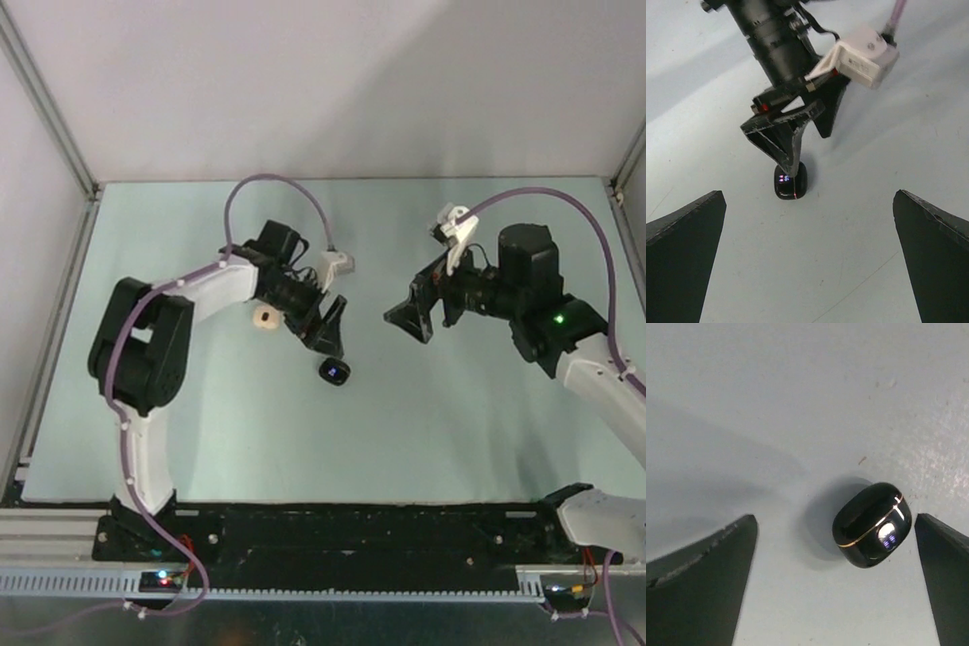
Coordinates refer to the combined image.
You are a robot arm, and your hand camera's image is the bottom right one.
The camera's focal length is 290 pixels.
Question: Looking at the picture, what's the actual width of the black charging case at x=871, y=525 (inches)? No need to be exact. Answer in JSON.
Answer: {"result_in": 2}

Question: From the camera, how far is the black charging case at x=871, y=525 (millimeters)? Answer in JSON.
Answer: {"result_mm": 171}

